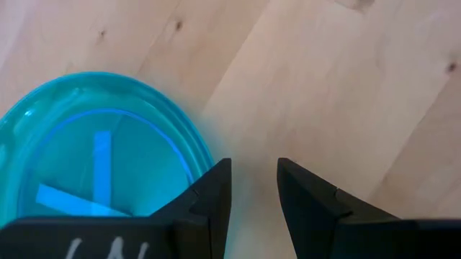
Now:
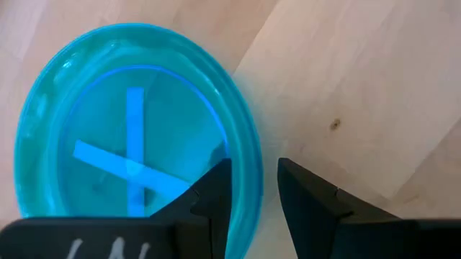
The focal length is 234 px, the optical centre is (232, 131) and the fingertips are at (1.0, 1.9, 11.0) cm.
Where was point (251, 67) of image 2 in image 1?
[214, 112]
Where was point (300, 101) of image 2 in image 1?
[261, 143]
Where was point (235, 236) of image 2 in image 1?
out of view
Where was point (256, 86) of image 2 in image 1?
[219, 130]
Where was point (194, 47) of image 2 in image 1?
[158, 95]
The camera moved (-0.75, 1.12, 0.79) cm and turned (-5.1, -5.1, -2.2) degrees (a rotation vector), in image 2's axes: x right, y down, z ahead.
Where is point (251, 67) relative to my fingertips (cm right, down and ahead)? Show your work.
In image 1: (214, 112)
Lens distortion: small
Without the rotation = (214, 112) rotated by (5.1, 5.1, 2.2) degrees = (236, 91)
Disparity in y = 91 - 67 = 24 px
Pixels from centre = 91 - 131 = -40 px
Depth = (focal length × move down - pixels from centre × move ahead) / disparity = (234 × 1.12 - (-40) × 0.79) / 24 = (262.08 - (-31.6)) / 24 = 293.68 / 24 = 12.2 cm
Right of the camera = (x - centre x) × depth / focal length = (251 - 232) × 12.2 / 234 = 1.0 cm
Down from the camera = (y - centre y) × depth / focal length = (67 - 131) × 12.2 / 234 = -3.3 cm
Offset = (right, down, depth) - fingertips = (1.0, -3.3, 12.2) - (1.0, 1.9, 11.0) = (0.0, -5.2, 1.2) cm
Between the fingers? no
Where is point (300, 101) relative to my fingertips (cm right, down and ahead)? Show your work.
In image 1: (261, 143)
Lens distortion: small
Without the rotation = (261, 143) rotated by (5.1, 5.1, 2.2) degrees = (282, 124)
Disparity in y = 124 - 101 = 23 px
Pixels from centre = 124 - 131 = -7 px
Depth = (focal length × move down - pixels from centre × move ahead) / disparity = (234 × 1.12 - (-7) × 0.79) / 23 = (262.08 - (-5.53)) / 23 = 267.61 / 23 = 11.6 cm
Right of the camera = (x - centre x) × depth / focal length = (300 - 232) × 11.6 / 234 = 3.4 cm
Down from the camera = (y - centre y) × depth / focal length = (101 - 131) × 11.6 / 234 = -1.5 cm
Offset = (right, down, depth) - fingertips = (3.4, -1.5, 11.6) - (1.0, 1.9, 11.0) = (2.4, -3.4, 0.6) cm
Between the fingers? no
